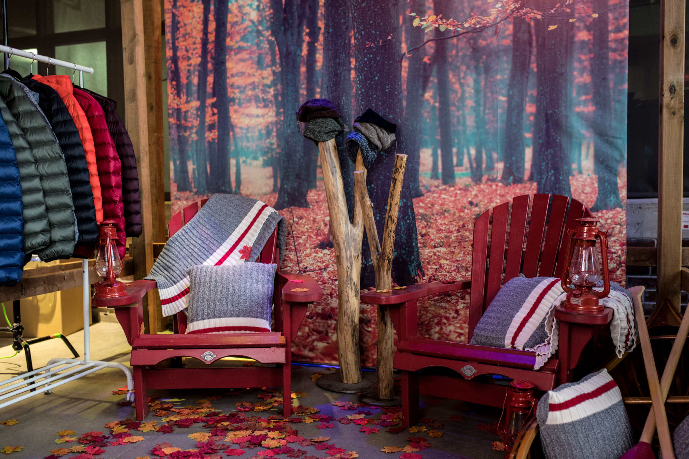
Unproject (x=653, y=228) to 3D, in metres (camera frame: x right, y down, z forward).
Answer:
(1.70, 0.00, 2.84)

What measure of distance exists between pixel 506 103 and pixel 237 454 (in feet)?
7.01

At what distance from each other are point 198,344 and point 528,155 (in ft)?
6.25

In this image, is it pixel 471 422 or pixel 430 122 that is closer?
pixel 471 422

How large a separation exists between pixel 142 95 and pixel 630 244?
303 centimetres

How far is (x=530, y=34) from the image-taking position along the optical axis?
8.77ft

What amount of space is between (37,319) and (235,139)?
212 cm

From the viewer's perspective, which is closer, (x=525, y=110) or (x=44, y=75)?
(x=525, y=110)

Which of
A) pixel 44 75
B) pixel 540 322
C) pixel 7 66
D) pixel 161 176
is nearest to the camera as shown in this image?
pixel 540 322

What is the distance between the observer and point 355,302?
2.88m

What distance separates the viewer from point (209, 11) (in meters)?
3.26

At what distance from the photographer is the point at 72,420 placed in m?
2.41

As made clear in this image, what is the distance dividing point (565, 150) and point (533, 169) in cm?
18

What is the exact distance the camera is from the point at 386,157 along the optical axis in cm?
300

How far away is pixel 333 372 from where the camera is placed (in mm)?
3057

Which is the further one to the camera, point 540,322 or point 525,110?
point 525,110

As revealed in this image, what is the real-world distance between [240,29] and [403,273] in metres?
1.81

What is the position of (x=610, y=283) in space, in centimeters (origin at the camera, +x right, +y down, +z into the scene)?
(118, 24, 229)

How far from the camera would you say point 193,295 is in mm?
2773

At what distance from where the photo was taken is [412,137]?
9.62 ft

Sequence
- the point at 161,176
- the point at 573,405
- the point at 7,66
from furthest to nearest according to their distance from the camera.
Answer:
the point at 161,176 > the point at 7,66 > the point at 573,405

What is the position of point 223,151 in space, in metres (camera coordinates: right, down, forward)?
(-0.78, -0.50, 3.31)

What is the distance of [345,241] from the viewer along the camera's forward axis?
287 cm
